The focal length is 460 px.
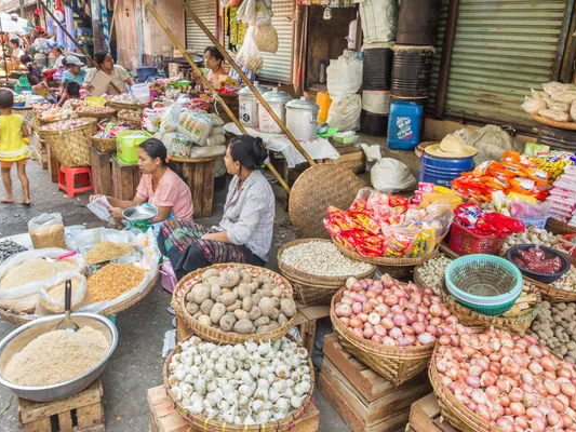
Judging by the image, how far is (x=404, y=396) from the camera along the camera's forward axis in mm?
2447

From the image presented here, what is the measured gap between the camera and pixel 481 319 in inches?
96.9

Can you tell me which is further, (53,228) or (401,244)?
(53,228)

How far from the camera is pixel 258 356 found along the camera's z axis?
2.24 m

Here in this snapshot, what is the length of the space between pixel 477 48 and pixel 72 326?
16.7 feet

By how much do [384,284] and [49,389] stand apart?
187 centimetres

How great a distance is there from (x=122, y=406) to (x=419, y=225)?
2141 millimetres

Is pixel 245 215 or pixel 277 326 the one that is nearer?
pixel 277 326

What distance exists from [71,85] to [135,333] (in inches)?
223

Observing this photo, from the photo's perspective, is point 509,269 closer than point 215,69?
Yes

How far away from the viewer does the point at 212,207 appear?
5.41 m

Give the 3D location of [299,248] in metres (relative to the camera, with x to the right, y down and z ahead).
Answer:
(0.08, 0.24, 3.28)

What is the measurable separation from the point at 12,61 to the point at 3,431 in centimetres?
1797

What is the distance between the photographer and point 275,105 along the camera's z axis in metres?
4.86

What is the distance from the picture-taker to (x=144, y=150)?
3883 mm

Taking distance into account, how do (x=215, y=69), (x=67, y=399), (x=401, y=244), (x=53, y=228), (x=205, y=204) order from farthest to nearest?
(x=215, y=69) > (x=205, y=204) > (x=53, y=228) > (x=401, y=244) > (x=67, y=399)

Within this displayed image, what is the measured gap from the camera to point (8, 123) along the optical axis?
5104 mm

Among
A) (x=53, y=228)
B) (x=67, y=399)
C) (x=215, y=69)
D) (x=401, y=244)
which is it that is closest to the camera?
(x=67, y=399)

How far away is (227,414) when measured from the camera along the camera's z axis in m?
1.96

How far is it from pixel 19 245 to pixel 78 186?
2020 mm

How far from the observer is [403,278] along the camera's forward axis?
3268 mm

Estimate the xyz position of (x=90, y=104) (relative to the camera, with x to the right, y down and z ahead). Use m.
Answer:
(-2.88, -1.63, 6.60)

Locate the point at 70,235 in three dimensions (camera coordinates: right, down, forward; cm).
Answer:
(-192, 18, 399)
